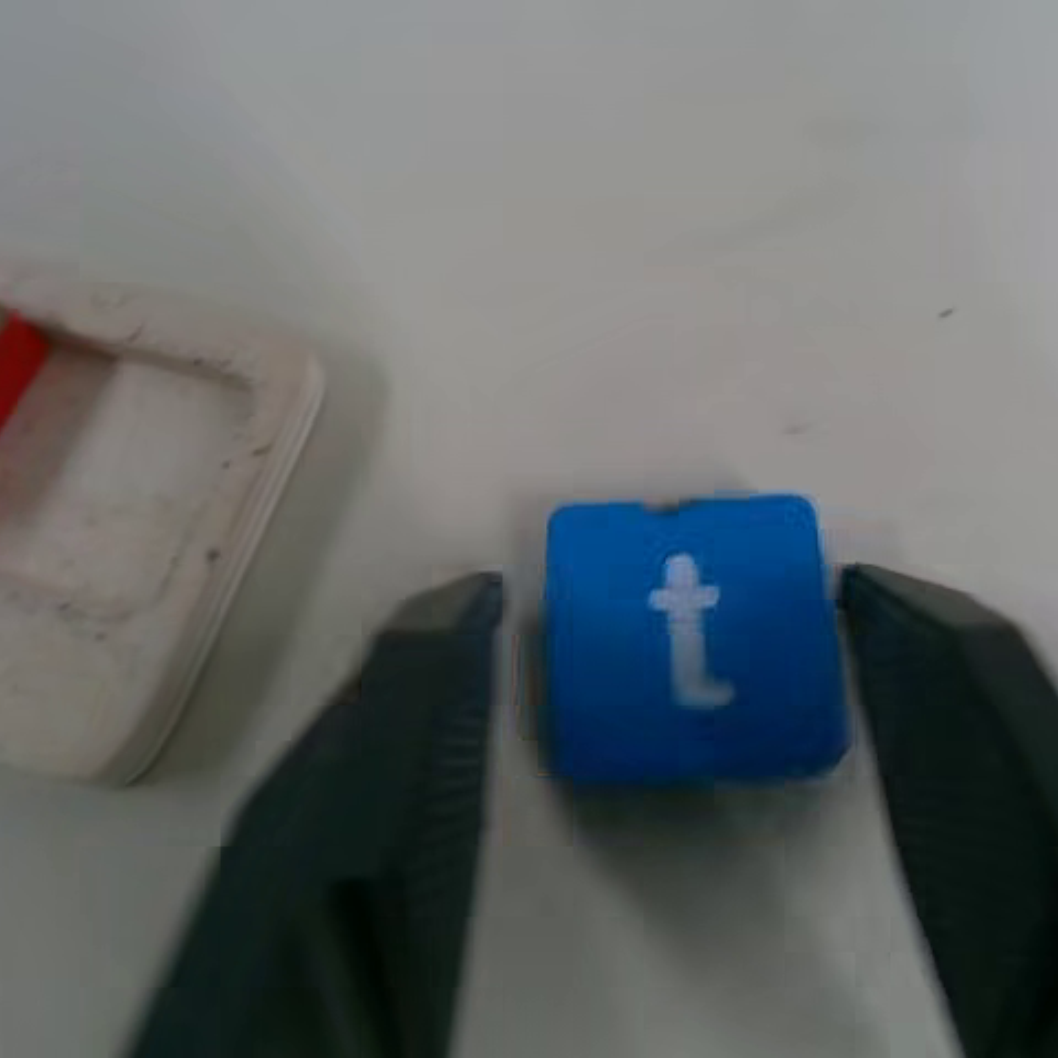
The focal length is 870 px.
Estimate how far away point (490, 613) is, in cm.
9.6
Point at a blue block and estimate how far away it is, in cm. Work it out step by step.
Pixel: (691, 616)
Edges: (544, 646), (837, 635)
Apparent span = √((837 - 544)² + (646 - 635)²) = 293 px
True span ≈ 3.2 cm
Depth = focal length · true span / apparent span = 870 · 3.2 / 293 = 9.5 cm
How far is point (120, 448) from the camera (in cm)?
11.3
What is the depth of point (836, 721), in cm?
9.3
